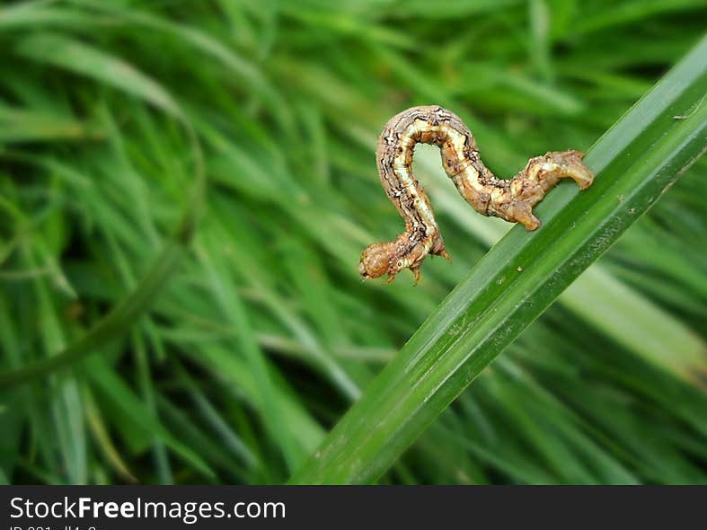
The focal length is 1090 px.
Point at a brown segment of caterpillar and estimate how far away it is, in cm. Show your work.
Pixel: (465, 181)
Edge pixels: (363, 251), (580, 153)
Apparent span = √((580 - 363)² + (251 - 153)²) = 238 px
Physical span ≈ 1.6 cm
Distance from the camera = focal length × physical span / apparent span = 1090 × 1.6 / 238 = 7.3 cm
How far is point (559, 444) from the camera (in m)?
0.10
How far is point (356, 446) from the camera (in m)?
0.06
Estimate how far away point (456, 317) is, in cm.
6.3
